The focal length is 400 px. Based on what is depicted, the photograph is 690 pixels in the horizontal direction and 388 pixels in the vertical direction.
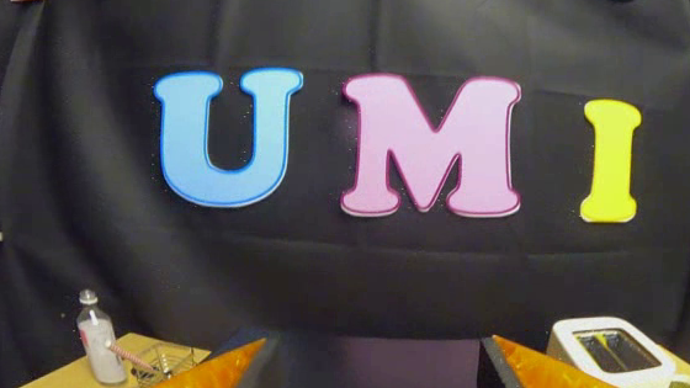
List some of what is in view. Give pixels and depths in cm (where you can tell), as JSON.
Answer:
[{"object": "small clear bottle", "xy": [99, 339]}, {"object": "low wire rack", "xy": [165, 361]}, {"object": "white pop-up toaster", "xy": [620, 355], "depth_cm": 37.1}]

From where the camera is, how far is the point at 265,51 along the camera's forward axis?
0.80 meters

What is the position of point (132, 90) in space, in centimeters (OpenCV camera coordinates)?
(-49.4, -26.5, 81.0)

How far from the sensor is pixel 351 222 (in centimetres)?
79.7

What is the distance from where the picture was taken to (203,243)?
805 mm

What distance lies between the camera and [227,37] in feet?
2.63

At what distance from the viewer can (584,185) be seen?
76.5 cm

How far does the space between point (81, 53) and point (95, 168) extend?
1.144ft

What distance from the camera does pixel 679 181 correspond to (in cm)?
74.6

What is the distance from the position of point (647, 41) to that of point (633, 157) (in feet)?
1.23

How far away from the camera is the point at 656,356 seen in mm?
323

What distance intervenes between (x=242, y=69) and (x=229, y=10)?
17.5cm

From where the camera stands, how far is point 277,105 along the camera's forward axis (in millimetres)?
804

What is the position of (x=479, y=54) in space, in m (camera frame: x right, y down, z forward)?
(0.284, -0.341, 0.781)

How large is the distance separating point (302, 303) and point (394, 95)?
0.52 meters
